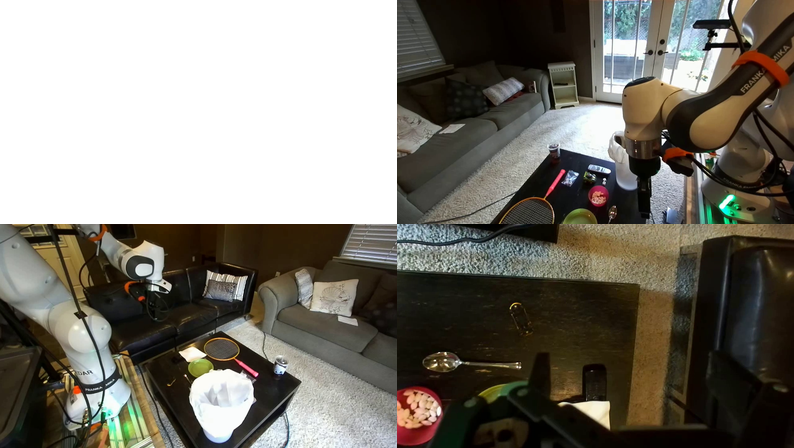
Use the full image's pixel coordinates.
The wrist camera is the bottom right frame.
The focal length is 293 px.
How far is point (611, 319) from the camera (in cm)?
68.0
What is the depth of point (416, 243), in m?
0.937
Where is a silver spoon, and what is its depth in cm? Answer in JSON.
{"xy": [489, 364], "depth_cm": 64.0}
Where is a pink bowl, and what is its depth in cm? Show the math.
Location: (403, 436)
Endpoints: (404, 388), (415, 445)
Size in pixels = sqrt((415 - 404)^2 + (445 - 388)^2) = 58 px
True size: about 12.1 cm
Depth = focal length * true size / size in pixels = 293 * 12.1 / 58 = 61.1 cm
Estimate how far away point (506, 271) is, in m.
1.023
